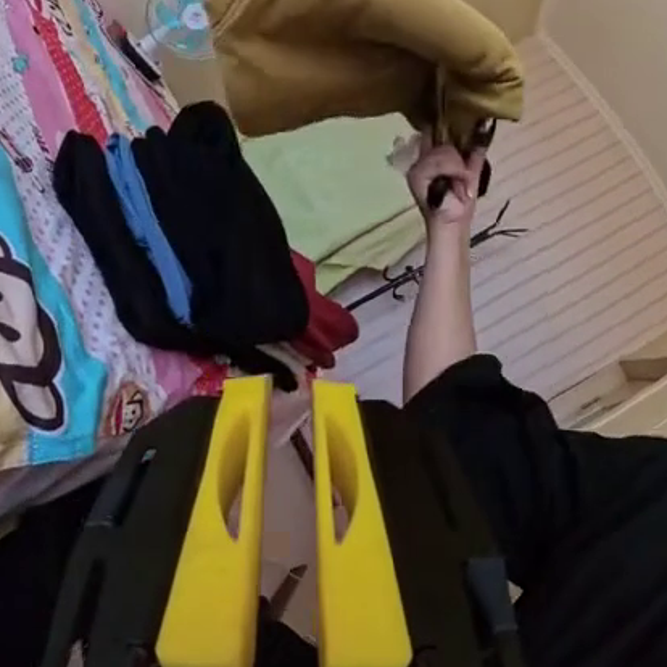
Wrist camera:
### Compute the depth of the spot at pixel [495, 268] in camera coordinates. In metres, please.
2.75 meters

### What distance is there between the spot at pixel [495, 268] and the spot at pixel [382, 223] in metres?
0.82 meters

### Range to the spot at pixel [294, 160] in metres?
2.44 meters

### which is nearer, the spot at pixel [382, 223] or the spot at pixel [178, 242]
the spot at pixel [178, 242]

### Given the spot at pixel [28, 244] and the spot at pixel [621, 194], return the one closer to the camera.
the spot at pixel [28, 244]

